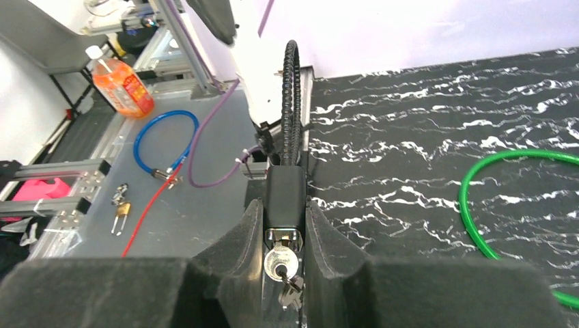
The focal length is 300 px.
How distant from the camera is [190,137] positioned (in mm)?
744

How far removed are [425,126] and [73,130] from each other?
2.587 m

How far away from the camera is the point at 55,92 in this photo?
219.1 centimetres

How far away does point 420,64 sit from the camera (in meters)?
0.735

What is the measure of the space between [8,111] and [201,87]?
1.930 metres

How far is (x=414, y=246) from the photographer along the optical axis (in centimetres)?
47.5

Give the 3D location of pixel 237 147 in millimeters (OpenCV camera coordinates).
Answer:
(-121, -44, 691)

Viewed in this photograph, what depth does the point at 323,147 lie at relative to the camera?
2.096 feet

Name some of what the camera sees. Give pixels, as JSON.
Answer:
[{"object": "small silver key", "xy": [287, 290]}]

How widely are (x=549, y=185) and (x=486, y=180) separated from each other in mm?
92

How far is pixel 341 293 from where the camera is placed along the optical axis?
0.152 ft

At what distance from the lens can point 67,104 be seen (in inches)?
90.05

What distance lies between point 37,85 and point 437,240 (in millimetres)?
2661

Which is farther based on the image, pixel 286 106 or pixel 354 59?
pixel 354 59

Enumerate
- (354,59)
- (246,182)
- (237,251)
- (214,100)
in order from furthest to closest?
(214,100) > (354,59) > (246,182) > (237,251)

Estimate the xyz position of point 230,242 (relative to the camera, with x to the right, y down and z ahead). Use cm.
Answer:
(-1.8, 2.3, 9.0)

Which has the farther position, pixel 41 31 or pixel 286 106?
pixel 41 31

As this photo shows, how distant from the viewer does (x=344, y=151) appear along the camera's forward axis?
24.44 inches
